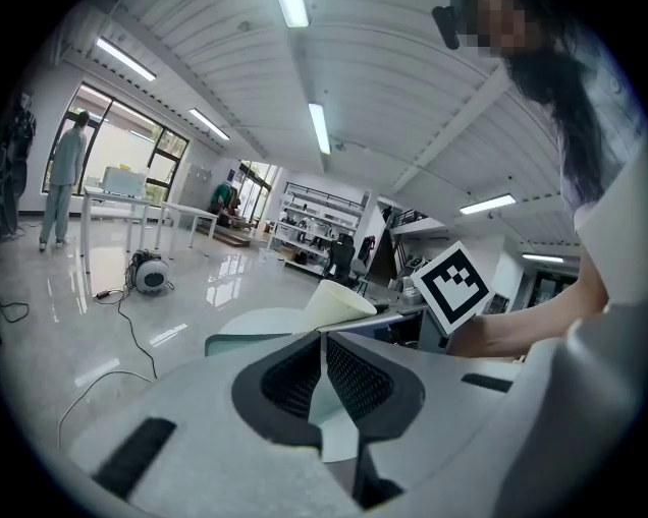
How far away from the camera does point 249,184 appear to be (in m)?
4.81

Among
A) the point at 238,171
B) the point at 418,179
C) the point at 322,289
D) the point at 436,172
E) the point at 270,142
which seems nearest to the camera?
the point at 322,289

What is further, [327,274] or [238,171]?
[238,171]

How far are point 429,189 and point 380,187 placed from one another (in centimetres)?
124.4

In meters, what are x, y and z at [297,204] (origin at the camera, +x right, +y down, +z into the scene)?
(-0.703, -1.435, 3.847)

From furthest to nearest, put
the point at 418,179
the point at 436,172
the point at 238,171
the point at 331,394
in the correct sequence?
1. the point at 238,171
2. the point at 418,179
3. the point at 436,172
4. the point at 331,394

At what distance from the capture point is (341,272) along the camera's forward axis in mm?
2380

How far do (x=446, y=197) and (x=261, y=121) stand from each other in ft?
14.47

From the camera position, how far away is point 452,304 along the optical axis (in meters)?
0.11

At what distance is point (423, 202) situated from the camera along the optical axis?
3.58 meters

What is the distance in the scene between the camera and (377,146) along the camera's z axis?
2313mm

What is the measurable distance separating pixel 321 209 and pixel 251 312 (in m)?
3.63

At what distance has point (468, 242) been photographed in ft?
12.37

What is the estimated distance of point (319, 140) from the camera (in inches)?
87.26

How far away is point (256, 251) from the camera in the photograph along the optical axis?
4.00 m

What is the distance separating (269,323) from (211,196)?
579.8cm

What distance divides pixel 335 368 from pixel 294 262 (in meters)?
3.69

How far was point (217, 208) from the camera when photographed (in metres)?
4.49

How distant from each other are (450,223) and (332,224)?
11.157 ft

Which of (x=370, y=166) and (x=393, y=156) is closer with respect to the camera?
(x=393, y=156)

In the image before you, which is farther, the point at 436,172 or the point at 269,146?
the point at 269,146

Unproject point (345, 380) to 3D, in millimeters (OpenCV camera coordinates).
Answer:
(14, 75, 81)

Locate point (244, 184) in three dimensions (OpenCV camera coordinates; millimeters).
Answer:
(-2807, -2612, 4747)
